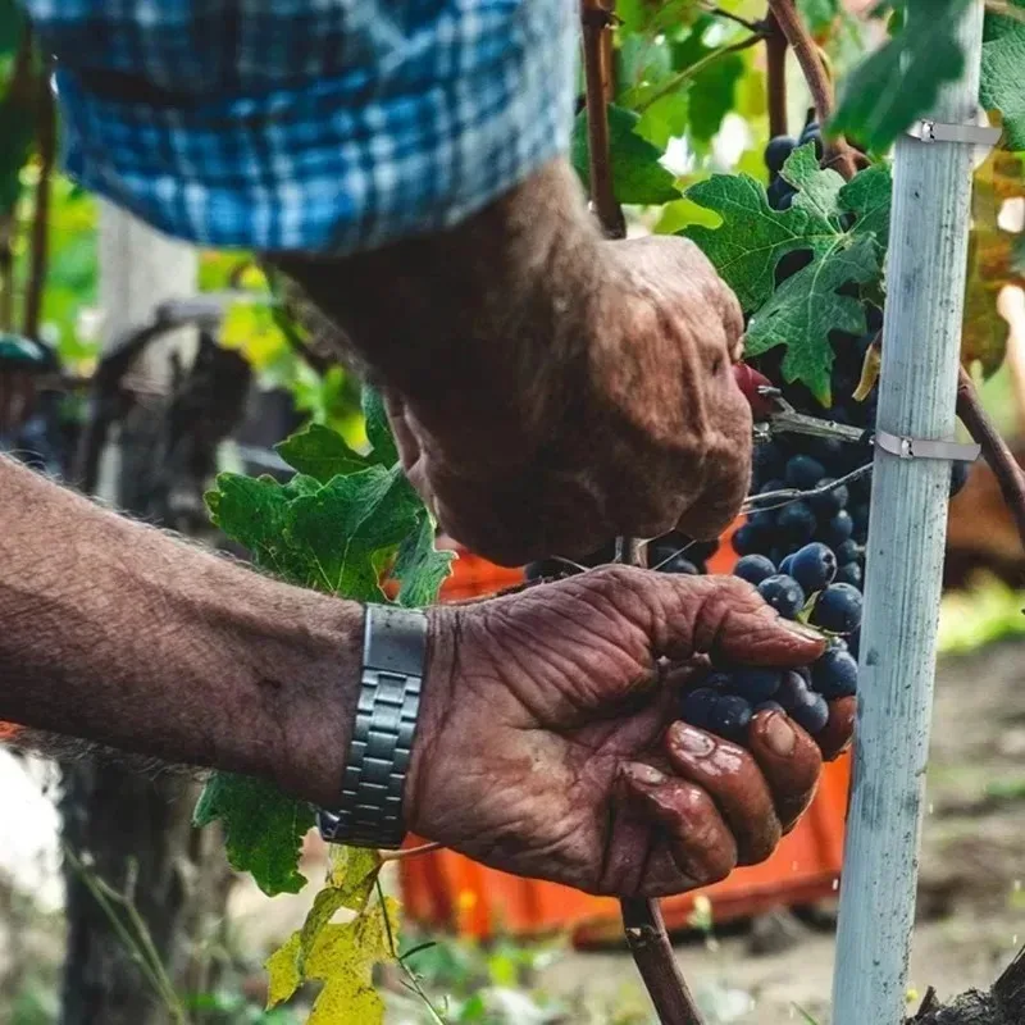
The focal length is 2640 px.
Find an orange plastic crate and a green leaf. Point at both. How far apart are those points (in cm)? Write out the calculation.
Orange plastic crate: pixel (600, 915), depth ≈ 178.2 cm
Green leaf: pixel (797, 229), depth ≈ 82.9 cm
Gap in the image plane ≈ 36.2 cm
Depth gap = 178.2 - 82.9 = 95.3 cm
Distance = √(gap in the image plane² + depth gap²) = √(36.2² + 95.3²) = 101.9 cm
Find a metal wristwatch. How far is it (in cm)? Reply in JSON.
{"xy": [382, 730], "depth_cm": 79.0}
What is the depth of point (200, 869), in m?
1.442
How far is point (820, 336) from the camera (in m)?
0.809
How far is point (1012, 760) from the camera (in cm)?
234.0
